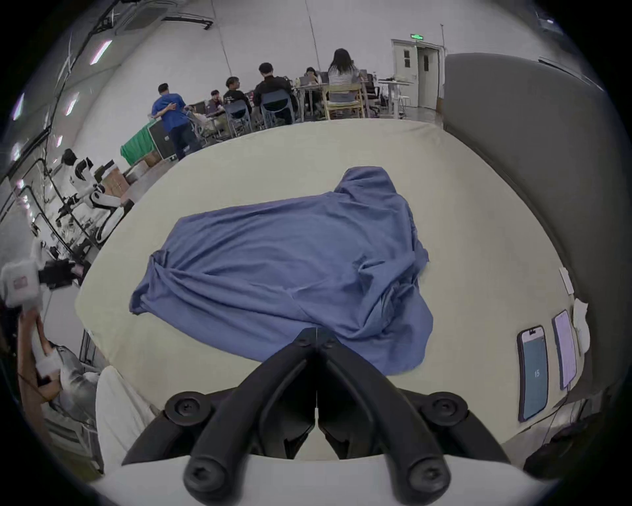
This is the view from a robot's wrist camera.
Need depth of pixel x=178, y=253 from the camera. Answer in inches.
Around 15.4 inches.
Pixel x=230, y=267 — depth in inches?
Its depth is about 13.1 inches.
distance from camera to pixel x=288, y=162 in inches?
Depth: 24.7 inches.
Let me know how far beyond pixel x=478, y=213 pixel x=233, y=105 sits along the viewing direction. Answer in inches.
I'd say 78.7 inches.
